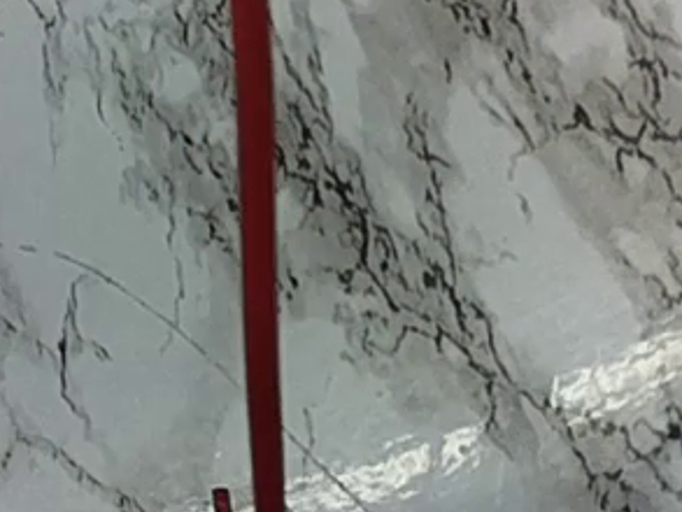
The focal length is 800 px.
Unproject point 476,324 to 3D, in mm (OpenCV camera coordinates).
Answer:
(26, 13, 151)

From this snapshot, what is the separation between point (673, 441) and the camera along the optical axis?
0.138 meters

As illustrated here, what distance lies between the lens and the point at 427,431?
14.9cm

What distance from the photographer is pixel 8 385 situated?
0.170 metres

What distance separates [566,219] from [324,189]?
49mm

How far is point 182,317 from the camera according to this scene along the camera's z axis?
0.541 feet

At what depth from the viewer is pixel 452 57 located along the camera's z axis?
165mm

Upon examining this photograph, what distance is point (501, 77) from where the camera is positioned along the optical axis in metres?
0.161

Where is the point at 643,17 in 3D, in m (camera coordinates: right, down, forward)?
(0.065, -0.049, 0.157)

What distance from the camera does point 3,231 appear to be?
180 millimetres

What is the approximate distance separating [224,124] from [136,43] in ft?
0.112

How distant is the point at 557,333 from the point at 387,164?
48 millimetres

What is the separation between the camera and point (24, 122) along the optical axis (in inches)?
7.33

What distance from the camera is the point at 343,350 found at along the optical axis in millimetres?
156

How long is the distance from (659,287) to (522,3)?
66mm

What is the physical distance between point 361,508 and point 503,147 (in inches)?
2.97

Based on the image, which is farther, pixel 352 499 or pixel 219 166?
pixel 219 166

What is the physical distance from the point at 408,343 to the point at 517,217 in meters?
0.032

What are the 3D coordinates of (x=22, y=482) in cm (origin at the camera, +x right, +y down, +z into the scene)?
(-7.0, 5.1, 16.4)

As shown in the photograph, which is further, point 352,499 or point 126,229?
point 126,229
